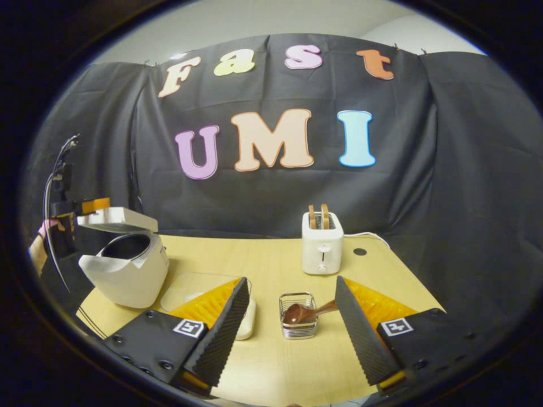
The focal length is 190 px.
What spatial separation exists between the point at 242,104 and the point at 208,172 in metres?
0.42

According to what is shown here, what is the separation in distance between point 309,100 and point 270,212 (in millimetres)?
644

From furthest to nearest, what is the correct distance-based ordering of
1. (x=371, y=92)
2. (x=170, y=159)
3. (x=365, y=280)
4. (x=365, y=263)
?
(x=170, y=159) > (x=371, y=92) > (x=365, y=263) > (x=365, y=280)

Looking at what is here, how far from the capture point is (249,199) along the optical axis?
0.87m

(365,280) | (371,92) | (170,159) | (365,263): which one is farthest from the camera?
(170,159)

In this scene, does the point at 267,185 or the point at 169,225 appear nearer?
the point at 267,185

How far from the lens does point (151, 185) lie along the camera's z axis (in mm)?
882

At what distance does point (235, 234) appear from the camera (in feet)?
3.04

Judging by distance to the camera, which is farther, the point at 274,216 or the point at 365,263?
the point at 274,216

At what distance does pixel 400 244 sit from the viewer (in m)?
0.73

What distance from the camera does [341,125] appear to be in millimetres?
717

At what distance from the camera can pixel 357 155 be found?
2.390 feet

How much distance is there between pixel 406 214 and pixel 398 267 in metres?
0.36

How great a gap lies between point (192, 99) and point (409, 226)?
4.462 ft

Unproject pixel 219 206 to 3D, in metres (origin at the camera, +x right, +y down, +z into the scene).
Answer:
(-0.264, 0.017, 0.897)

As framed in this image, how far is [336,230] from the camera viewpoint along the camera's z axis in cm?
50.7

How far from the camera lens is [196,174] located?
0.87 metres

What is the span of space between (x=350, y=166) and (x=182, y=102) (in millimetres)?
969

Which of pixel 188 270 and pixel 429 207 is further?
pixel 429 207

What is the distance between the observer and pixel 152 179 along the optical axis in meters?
0.87

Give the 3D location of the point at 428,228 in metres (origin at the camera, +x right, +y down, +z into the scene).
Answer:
(0.779, 0.139, 0.647)

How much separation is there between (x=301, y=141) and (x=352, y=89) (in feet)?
1.40

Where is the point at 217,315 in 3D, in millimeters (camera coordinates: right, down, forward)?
(-35, 74, 85)
